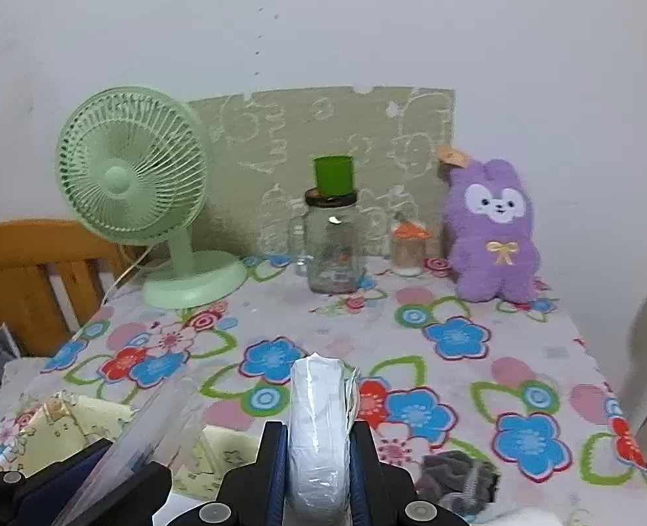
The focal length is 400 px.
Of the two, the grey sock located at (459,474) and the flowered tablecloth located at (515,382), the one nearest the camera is the grey sock.
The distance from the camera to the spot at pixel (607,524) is 21 centimeters.
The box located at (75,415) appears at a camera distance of 26 centimeters.
